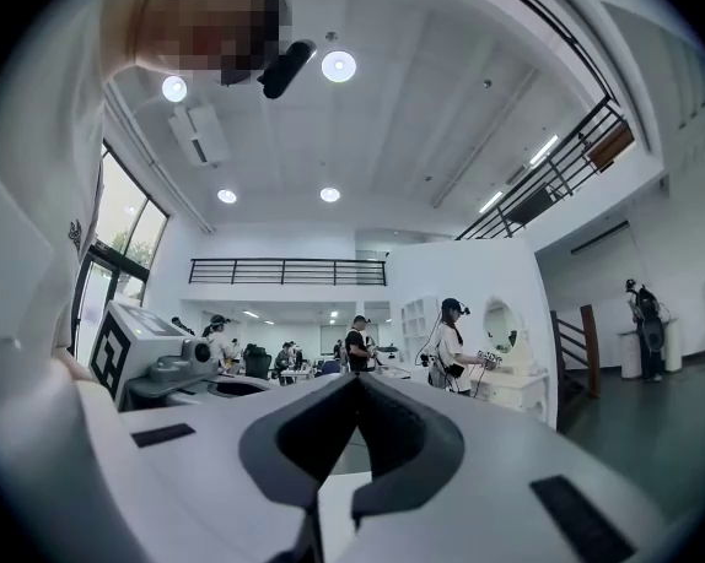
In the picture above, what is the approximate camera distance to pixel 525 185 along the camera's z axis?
223.8 cm

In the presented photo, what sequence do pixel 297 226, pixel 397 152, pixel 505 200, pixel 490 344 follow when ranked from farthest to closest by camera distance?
pixel 297 226, pixel 397 152, pixel 505 200, pixel 490 344

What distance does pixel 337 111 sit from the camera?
295.6cm

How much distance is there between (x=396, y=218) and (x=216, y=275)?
5.465 m

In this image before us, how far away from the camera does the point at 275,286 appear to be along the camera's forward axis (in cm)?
473.5

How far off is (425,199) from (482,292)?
4262 mm

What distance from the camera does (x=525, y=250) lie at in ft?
4.404

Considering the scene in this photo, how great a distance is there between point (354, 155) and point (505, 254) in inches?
154.42

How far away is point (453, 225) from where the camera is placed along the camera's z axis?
16.940 ft

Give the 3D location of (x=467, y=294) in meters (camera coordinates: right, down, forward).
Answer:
(1.410, 0.171, 2.040)

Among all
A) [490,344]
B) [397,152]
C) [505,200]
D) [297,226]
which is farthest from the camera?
[297,226]

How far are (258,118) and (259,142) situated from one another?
58.0 centimetres

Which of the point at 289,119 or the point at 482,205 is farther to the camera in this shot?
the point at 482,205

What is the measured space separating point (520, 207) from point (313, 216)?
4.968 metres

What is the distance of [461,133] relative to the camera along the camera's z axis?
10.371 ft

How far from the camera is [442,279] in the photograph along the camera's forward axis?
2504 millimetres

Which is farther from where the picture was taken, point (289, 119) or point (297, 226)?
point (297, 226)

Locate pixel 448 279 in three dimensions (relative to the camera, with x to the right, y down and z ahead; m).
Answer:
(1.339, -0.032, 2.382)

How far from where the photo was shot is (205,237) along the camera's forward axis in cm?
509.3

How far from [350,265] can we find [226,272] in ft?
11.694

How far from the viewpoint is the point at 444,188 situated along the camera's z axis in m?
4.659

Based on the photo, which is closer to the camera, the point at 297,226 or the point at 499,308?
the point at 499,308

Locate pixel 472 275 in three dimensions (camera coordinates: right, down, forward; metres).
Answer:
(1.446, -0.072, 1.987)
